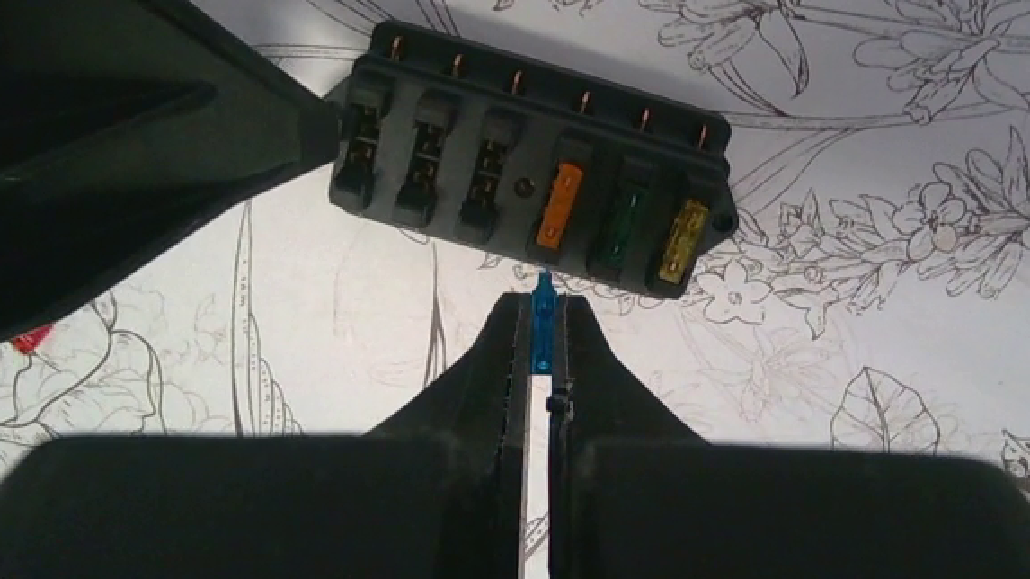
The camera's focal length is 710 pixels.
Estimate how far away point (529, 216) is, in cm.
17.4
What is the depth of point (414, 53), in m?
0.172
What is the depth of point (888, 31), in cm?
17.8
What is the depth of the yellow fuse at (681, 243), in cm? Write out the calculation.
True size: about 2.0 cm
Edges: (668, 282), (696, 202)
Size in the image = sqrt((696 - 668)^2 + (282 - 202)^2) = 85 px
Distance = focal length * true size / size in the image = 710 * 2.0 / 85 = 16.7 cm
